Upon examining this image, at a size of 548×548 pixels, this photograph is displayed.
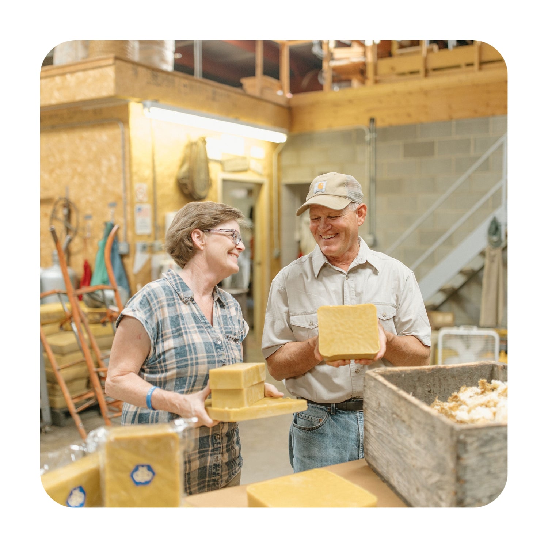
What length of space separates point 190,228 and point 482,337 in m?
3.88

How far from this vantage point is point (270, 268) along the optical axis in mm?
6891

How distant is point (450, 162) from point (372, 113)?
107 cm

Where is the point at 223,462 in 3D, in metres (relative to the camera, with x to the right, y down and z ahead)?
(-0.14, 0.53, 1.56)

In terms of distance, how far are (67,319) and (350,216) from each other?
301 centimetres

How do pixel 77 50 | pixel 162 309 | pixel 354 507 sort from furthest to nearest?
pixel 77 50 > pixel 162 309 > pixel 354 507

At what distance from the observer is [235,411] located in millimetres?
1271

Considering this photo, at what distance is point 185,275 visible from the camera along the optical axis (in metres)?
1.57

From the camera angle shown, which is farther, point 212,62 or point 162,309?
point 212,62

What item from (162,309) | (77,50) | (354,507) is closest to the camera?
(354,507)

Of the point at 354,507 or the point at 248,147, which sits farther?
the point at 248,147

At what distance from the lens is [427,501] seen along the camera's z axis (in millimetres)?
1123

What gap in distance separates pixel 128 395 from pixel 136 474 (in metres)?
0.28

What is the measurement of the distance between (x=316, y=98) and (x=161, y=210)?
8.01 ft

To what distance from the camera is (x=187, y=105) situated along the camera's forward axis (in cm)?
520

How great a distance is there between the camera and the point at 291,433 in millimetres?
1822

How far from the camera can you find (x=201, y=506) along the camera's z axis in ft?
4.14

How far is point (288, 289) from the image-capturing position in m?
1.71

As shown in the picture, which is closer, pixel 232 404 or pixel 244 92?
pixel 232 404

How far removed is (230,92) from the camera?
5.66 meters

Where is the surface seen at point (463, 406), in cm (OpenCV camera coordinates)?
(42, 30, 125)

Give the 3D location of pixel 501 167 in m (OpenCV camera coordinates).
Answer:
(2.37, -1.11, 5.80)

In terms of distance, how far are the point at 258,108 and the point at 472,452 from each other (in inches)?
221
